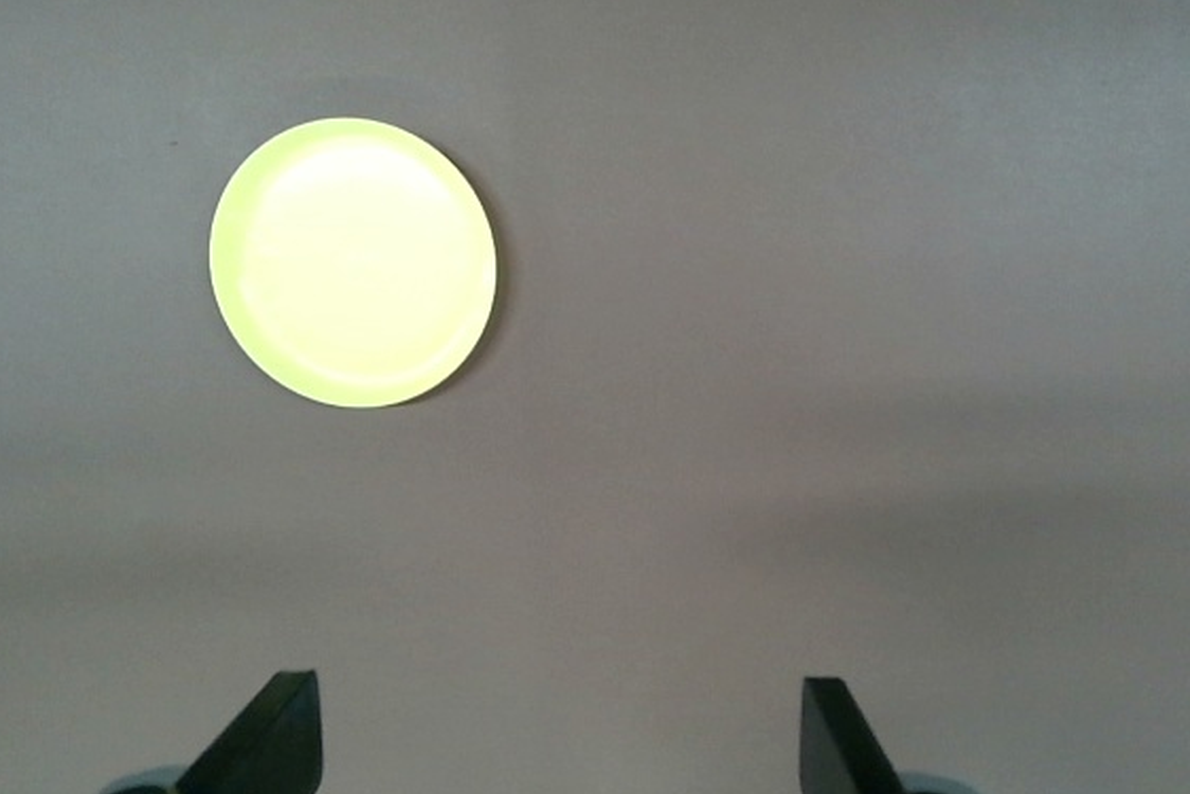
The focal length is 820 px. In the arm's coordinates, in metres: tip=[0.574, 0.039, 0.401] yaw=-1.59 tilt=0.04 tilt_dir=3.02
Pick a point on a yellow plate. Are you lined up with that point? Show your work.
Yellow plate: at (352, 253)
Going straight down, the gripper lands at: (604, 396)
Error right in the picture ~ -0.163 m
Error up in the picture ~ 0.097 m
Picture right, in the arm's axes = (cos(yaw), sin(yaw)) = (cos(-1.59), sin(-1.59)) = (-0.019, -1.000)
Picture up, in the arm's axes = (-sin(yaw), cos(yaw)) = (1.000, -0.019)
Move = error right * picture right + error up * picture up = -0.163 * (-0.019, -1.000) + 0.097 * (1.000, -0.019) = (0.100, 0.161) m
Goal = tip + move = (0.574, 0.039) + (0.100, 0.161) = (0.674, 0.200) m
Distance to move = sqrt(0.100**2 + 0.161**2) = 0.190 m
Lined up (within 0.02 m)? 0.190 >= 0.02, so no
